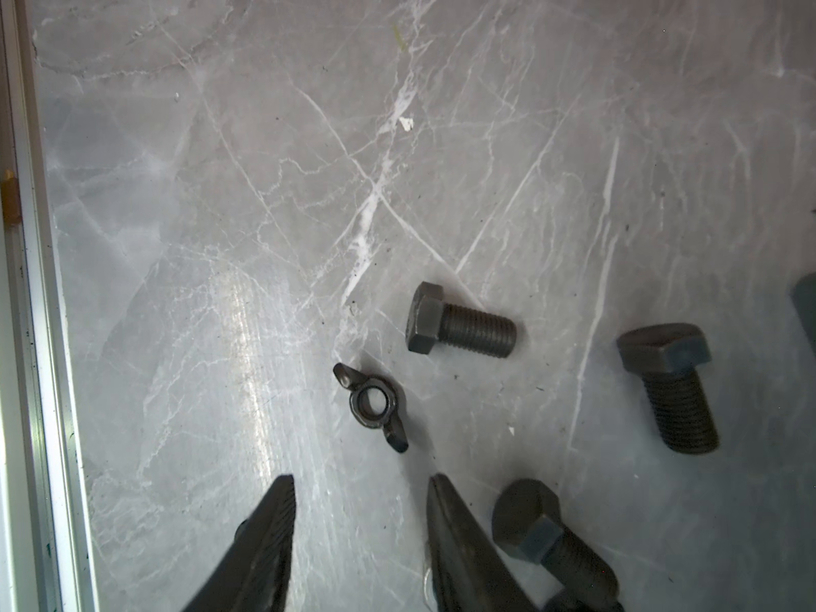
Operator: Please say distance from gripper finger tip until the aluminium rail seen at <3, 317>. Measure in centimetres. No need to be exact. Digits only.
Robot: 23
Operator: whats the distance to the black winged nut seen at <375, 406> from the gripper fingers
Measure in centimetres. No need to be exact. Digits only.
Robot: 6
